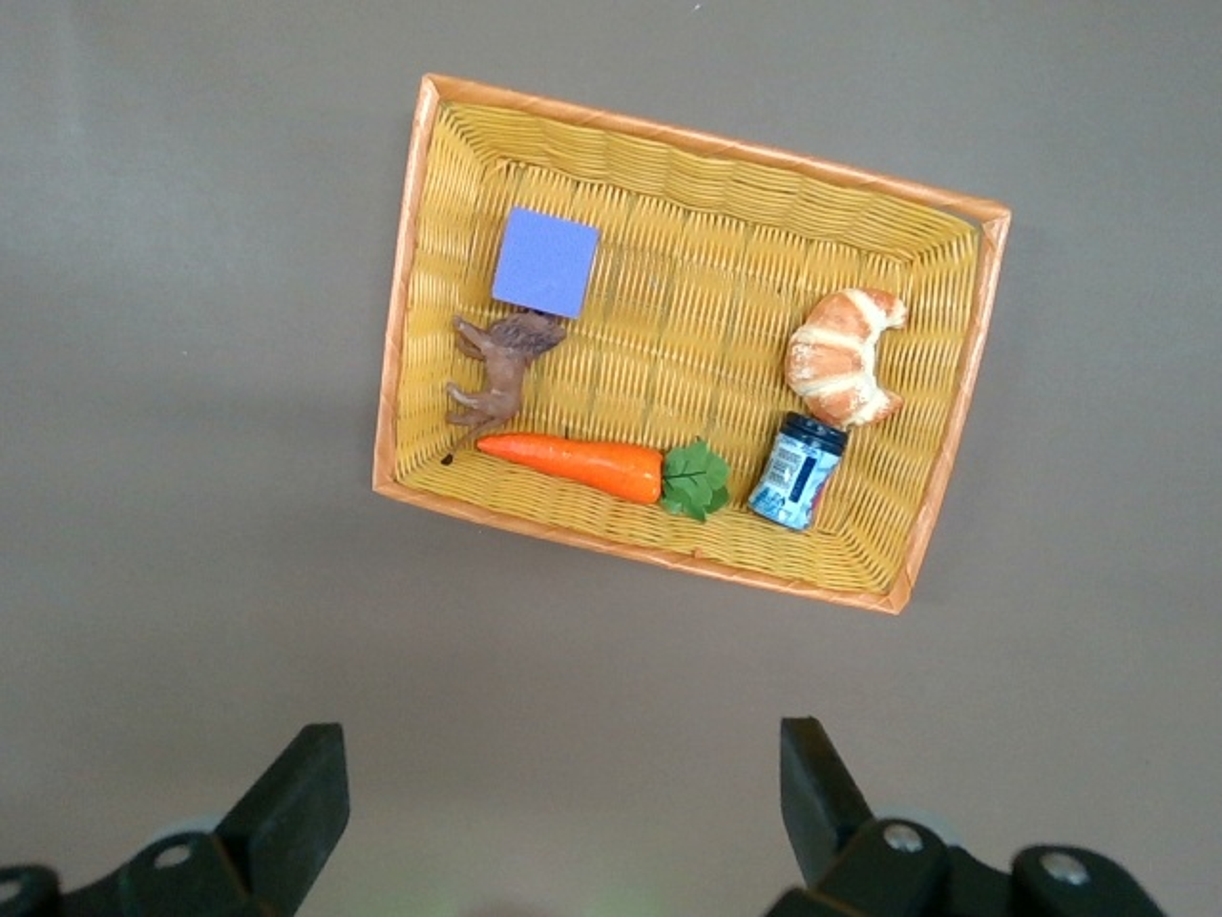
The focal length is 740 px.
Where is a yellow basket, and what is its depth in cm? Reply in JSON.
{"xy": [422, 285], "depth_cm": 50.6}
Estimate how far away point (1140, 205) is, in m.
0.526
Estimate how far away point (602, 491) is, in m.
0.559
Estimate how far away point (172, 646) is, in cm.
61.2
